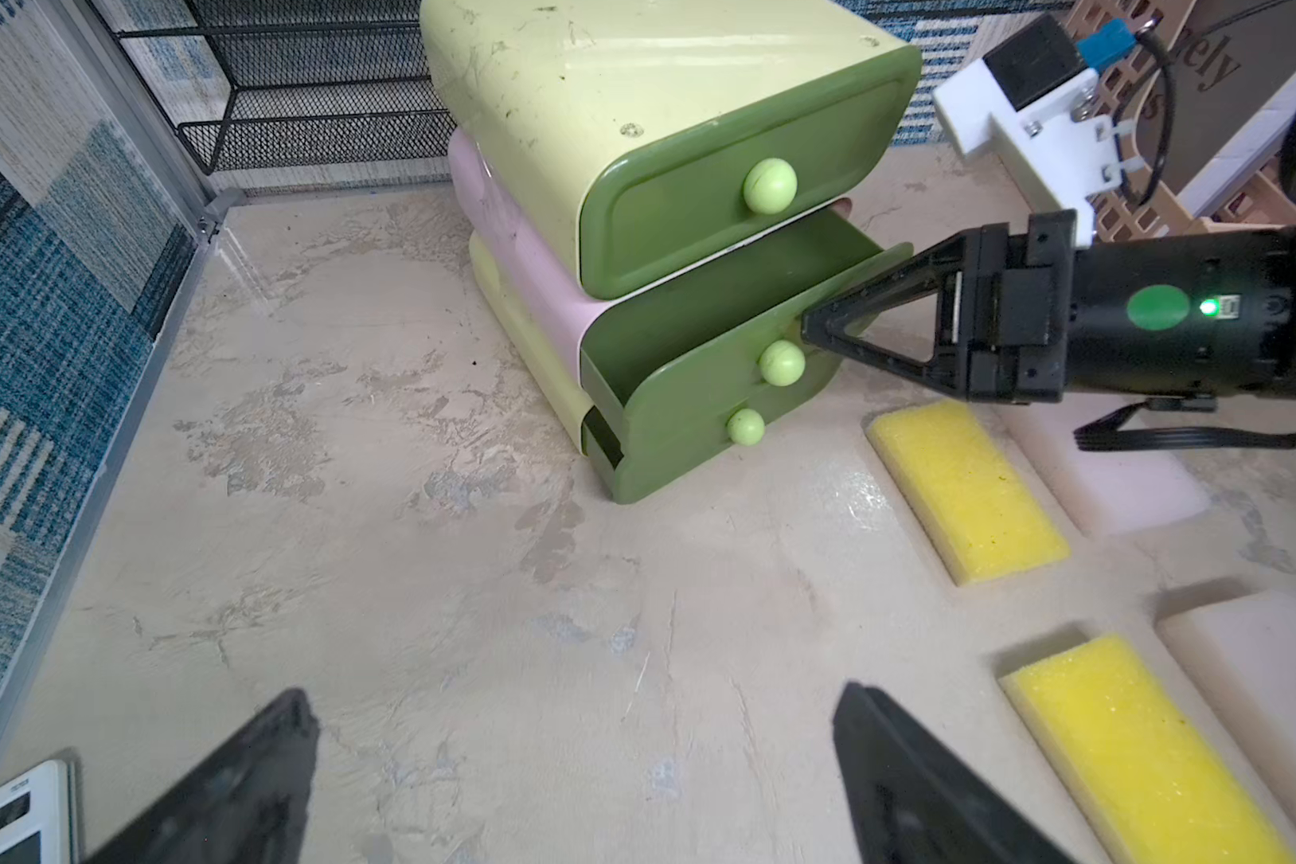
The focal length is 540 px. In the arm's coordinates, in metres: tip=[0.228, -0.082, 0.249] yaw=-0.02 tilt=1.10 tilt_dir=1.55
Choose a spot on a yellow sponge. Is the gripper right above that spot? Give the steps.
Yellow sponge: pixel (988, 525)
Where the gripper would land: (587, 794)
Gap right in the image ≈ 0.256 m
Gap up in the image ≈ 0.130 m
Image right, in the arm's axes = (cos(yaw), sin(yaw)) = (cos(-0.02), sin(-0.02)) = (1.000, -0.020)
Image up, in the arm's axes = (-sin(yaw), cos(yaw)) = (0.020, 1.000)
Move = gap right × image right + gap up × image up = 0.256 × (1.000, -0.020) + 0.130 × (0.020, 1.000) = (0.259, 0.125) m
New position = tip + move = (0.228, -0.082) + (0.259, 0.125) = (0.487, 0.043) m
Length of the move = √(0.259² + 0.125²) = 0.288 m
Lined up (within 0.02 m)? 0.288 ≥ 0.02, so no
